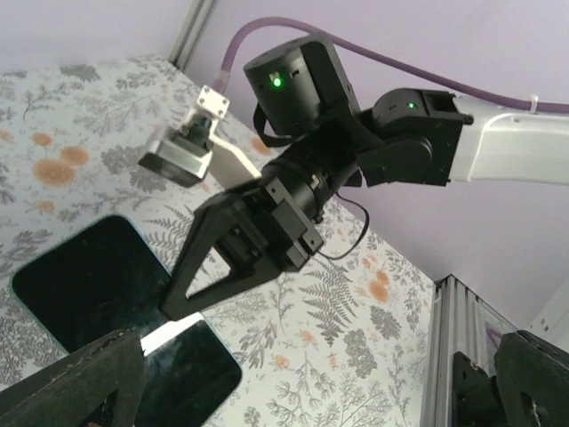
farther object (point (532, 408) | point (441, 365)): point (441, 365)
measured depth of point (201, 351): 27.4 cm
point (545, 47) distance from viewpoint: 56.8 cm
